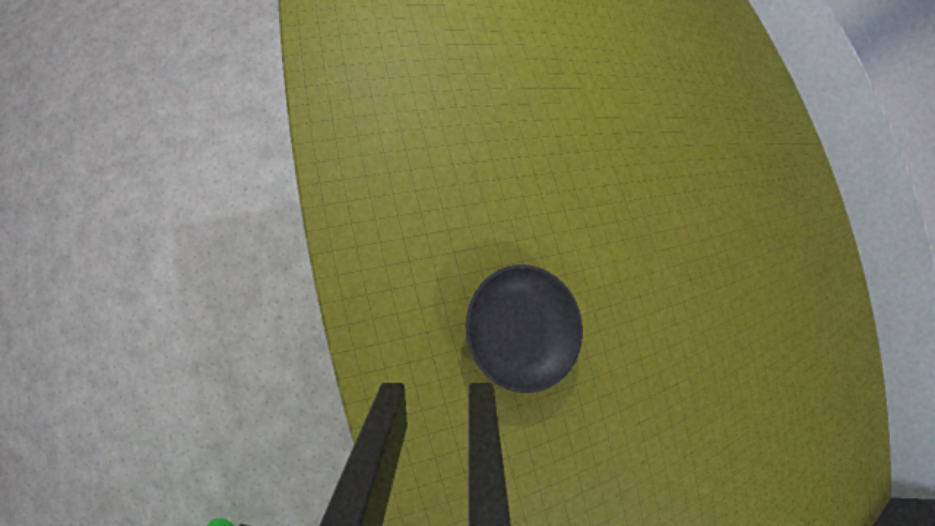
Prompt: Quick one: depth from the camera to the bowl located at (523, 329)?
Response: 38.7 centimeters

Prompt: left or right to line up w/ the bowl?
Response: right

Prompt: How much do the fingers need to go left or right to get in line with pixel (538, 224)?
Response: 7.5 centimeters to the right

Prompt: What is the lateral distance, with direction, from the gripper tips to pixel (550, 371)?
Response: 7.9 centimeters to the right

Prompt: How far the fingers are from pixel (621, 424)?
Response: 32.9 centimeters

